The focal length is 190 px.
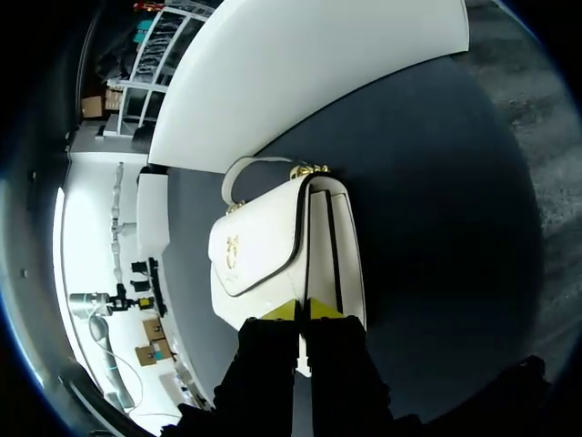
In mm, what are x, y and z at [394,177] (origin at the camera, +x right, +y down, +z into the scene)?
(78, -41, 145)

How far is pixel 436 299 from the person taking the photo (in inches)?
4.72

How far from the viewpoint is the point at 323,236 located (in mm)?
141

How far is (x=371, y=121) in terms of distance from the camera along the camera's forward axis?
0.15m

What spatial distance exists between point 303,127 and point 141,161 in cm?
376.5

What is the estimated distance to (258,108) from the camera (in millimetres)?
169

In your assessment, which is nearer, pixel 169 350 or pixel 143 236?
pixel 143 236

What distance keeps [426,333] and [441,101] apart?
0.20 metres

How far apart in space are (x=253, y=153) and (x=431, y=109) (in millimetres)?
227

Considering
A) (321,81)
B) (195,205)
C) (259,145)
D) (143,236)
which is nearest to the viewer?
(321,81)

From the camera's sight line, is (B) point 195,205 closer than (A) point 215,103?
No

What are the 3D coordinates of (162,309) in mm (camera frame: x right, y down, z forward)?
(-1505, 906, 1551)

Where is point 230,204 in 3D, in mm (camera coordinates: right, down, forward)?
(-113, -35, 294)

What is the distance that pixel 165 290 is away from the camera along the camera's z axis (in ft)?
2.76

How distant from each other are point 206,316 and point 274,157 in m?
0.42

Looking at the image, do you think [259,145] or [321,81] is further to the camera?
[259,145]

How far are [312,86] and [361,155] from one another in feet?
0.28

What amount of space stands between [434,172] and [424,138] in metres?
0.03

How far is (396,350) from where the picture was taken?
137 millimetres

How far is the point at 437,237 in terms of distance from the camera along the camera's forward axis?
0.400ft

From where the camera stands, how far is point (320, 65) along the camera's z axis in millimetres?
128

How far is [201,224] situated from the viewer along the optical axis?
1.307ft

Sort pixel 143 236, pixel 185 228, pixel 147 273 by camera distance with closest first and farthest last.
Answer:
pixel 185 228, pixel 143 236, pixel 147 273
